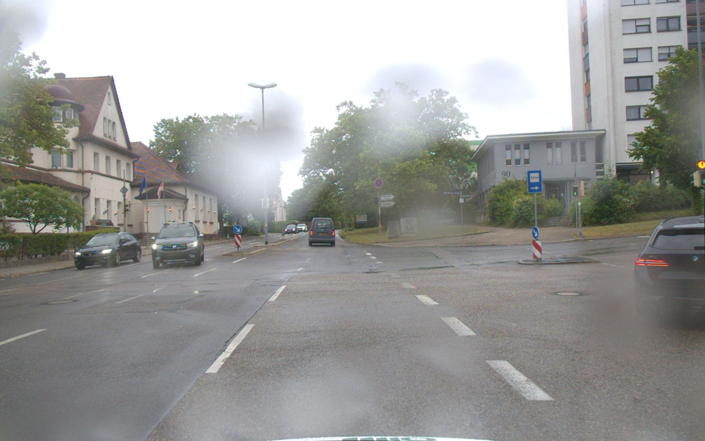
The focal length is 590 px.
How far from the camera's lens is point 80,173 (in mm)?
45807

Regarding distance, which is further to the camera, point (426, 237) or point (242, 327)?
point (426, 237)

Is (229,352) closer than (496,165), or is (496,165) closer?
(229,352)

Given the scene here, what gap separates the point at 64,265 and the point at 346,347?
27.9 m

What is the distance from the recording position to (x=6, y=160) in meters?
24.1

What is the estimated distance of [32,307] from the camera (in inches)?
487

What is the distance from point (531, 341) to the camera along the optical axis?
773 centimetres

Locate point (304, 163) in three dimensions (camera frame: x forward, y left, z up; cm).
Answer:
(6203, 564, 535)

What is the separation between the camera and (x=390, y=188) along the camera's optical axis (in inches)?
1941

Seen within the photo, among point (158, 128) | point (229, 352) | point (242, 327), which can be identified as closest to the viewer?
point (229, 352)

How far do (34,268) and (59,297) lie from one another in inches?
619

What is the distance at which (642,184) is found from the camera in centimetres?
5226

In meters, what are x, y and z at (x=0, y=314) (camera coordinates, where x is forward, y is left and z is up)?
(11.81, 7.13, -1.85)

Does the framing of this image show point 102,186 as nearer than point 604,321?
No

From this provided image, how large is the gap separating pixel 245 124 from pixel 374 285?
62.3m

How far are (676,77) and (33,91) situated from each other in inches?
1452

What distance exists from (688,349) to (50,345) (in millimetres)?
8136

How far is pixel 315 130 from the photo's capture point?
6203cm

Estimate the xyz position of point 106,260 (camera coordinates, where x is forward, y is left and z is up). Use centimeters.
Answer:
(2604, 1106, -181)

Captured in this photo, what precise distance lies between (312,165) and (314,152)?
1933 millimetres

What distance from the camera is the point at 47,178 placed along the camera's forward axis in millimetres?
43273

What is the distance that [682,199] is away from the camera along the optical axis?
4546cm

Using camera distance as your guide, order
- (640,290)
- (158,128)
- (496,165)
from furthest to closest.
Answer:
(158,128)
(496,165)
(640,290)
